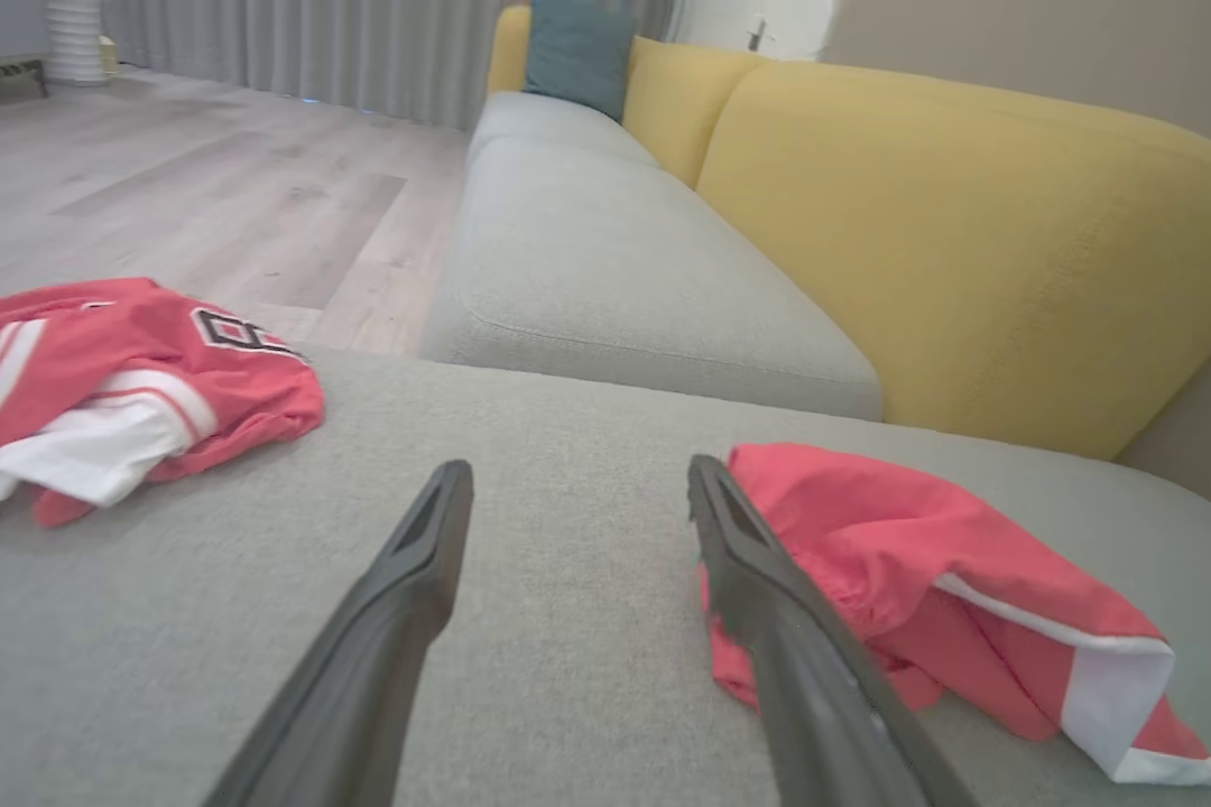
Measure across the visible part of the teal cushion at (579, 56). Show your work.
True size ≈ 44.1 cm
Opposite edges: (528, 48), (627, 64)
Size in pixels = sqrt((627 - 528)^2 + (64 - 48)^2) = 100 px
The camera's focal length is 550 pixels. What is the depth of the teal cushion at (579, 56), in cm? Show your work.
Distance = focal length * true size / size in pixels = 550 * 44.1 / 100 = 242.6 cm
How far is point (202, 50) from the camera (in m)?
2.906
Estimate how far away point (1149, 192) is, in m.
0.502
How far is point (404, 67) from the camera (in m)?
3.090
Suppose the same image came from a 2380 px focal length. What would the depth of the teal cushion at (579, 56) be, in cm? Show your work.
Distance = focal length * true size / size in pixels = 2380 * 44.1 / 100 = 1049.6 cm
